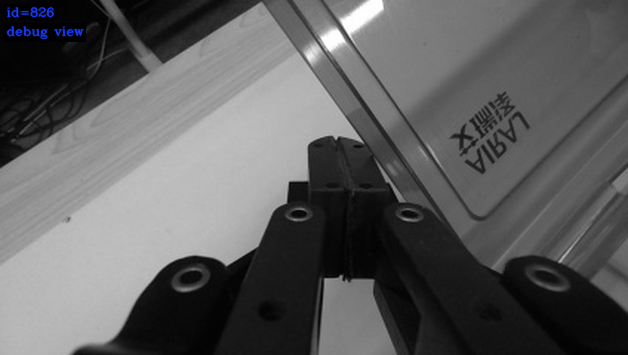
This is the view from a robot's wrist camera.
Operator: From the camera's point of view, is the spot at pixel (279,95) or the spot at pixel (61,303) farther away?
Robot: The spot at pixel (279,95).
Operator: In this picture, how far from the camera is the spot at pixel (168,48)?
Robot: About 139.7 cm.
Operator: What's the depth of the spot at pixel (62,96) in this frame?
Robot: About 132.7 cm.
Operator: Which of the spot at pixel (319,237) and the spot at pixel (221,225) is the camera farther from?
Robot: The spot at pixel (221,225).
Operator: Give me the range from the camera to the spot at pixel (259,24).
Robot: About 25.7 cm.
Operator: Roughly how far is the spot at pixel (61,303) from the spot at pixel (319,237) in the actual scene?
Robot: About 13.7 cm.
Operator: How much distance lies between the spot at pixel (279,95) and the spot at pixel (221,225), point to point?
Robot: About 8.2 cm.
